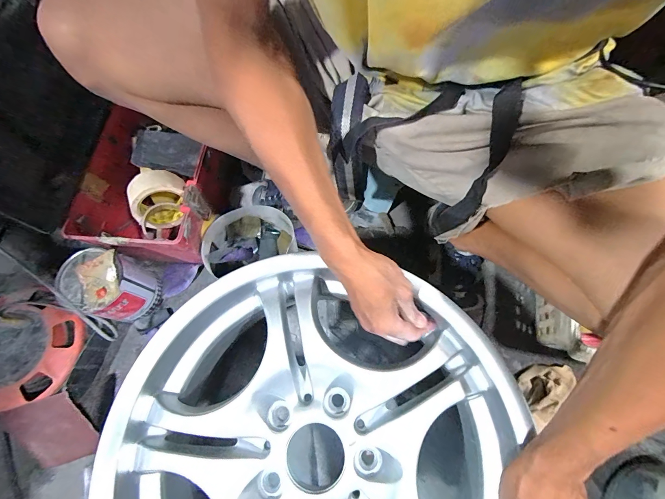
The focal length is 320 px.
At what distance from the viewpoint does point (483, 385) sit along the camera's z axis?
368mm

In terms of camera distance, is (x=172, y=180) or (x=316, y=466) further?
(x=172, y=180)

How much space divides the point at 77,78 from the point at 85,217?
0.270m

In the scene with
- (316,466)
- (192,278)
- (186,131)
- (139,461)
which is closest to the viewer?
(139,461)

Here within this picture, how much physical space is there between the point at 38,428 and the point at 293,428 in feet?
1.409

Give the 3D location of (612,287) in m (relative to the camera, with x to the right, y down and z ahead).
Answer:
(0.235, 0.032, 0.269)

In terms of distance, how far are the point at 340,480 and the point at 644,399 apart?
0.286 metres

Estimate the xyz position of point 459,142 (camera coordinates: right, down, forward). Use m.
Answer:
(0.132, -0.112, 0.335)

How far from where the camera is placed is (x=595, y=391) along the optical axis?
24.0 centimetres

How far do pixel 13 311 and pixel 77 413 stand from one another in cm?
19.4

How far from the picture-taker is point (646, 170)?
26.0 centimetres

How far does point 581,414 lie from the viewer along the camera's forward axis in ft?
0.799

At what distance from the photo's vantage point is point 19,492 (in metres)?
0.508

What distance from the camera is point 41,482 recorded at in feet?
1.663

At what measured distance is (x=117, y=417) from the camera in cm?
35.6

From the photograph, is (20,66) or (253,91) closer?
(253,91)

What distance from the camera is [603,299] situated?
28.5cm

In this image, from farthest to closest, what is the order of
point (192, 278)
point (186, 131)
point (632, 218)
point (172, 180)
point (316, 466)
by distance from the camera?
1. point (192, 278)
2. point (172, 180)
3. point (316, 466)
4. point (186, 131)
5. point (632, 218)

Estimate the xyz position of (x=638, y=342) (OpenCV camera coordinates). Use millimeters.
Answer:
(199, 60, 209)

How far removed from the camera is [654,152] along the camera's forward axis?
263 mm

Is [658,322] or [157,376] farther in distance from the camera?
[157,376]

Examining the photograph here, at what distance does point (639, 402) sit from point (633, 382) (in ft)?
0.042

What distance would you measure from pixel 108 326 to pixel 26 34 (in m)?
0.448
